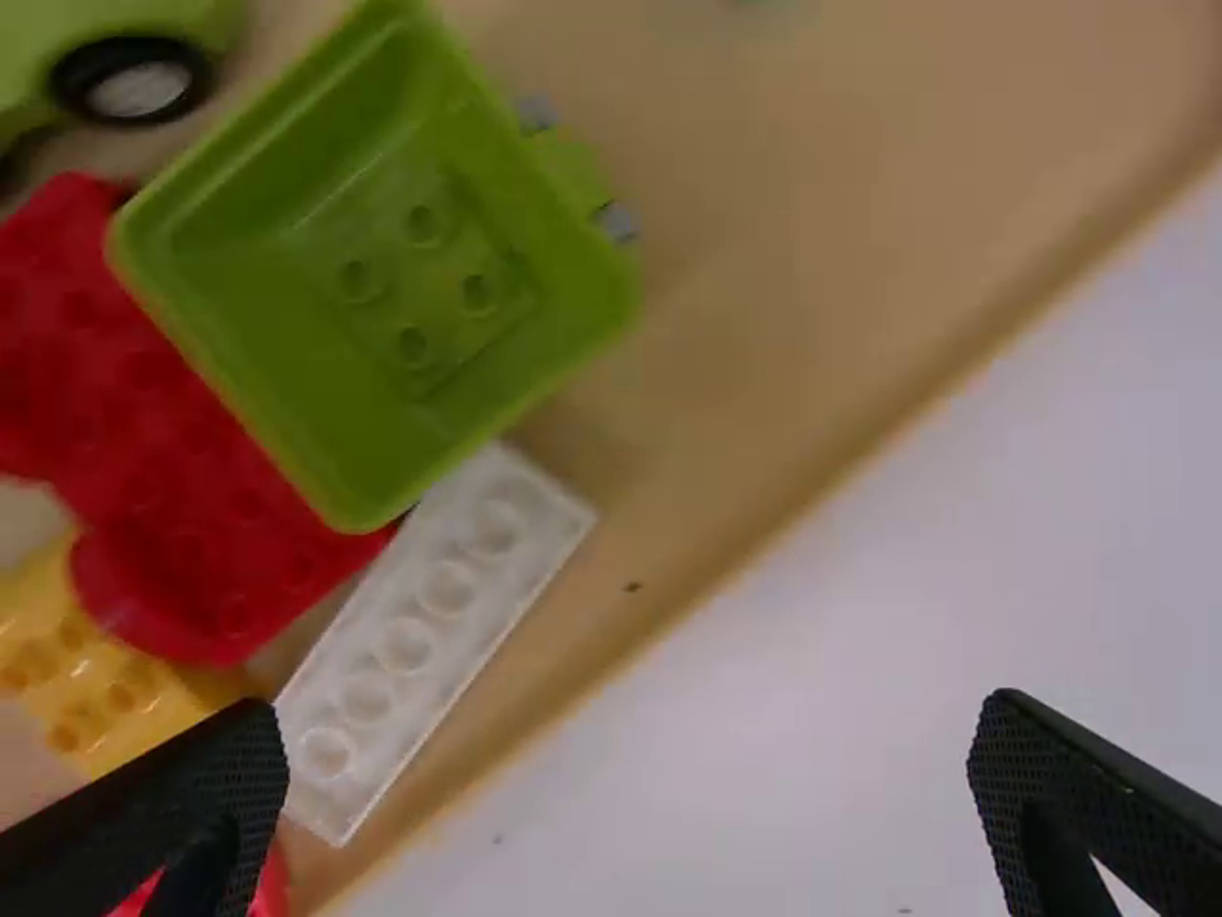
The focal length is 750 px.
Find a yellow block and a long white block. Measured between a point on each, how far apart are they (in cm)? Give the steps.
Yellow block: at (77, 677), depth: about 15.6 cm
Long white block: at (430, 619), depth: about 16.2 cm
Offset in the image plane: about 7.4 cm
Depth offset = 16.2 - 15.6 = 0.6 cm
Straight-line distance = sqrt(offset in the image plane^2 + depth offset^2) = sqrt(7.4^2 + 0.6^2) = 7.4 cm
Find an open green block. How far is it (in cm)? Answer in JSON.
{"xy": [384, 287], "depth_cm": 14.2}
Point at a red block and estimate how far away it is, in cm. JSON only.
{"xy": [212, 497], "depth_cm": 14.6}
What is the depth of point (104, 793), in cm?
6.7
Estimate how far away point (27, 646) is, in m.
0.156
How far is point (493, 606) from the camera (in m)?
0.161
